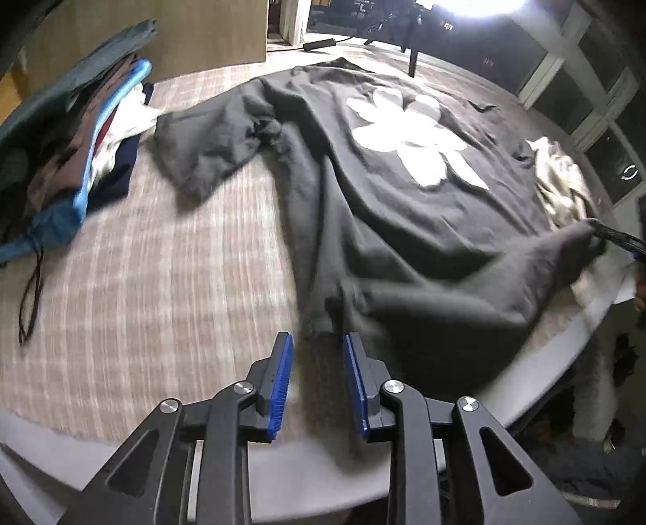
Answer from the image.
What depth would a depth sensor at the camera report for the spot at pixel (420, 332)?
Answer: Approx. 151 mm.
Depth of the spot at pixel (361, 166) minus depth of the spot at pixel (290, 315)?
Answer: Approx. 62 mm.
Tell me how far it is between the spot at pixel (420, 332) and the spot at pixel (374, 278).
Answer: Approx. 50 mm.
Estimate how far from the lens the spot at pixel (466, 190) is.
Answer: Approx. 247 mm.
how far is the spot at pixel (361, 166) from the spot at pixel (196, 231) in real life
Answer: Approx. 161 mm.
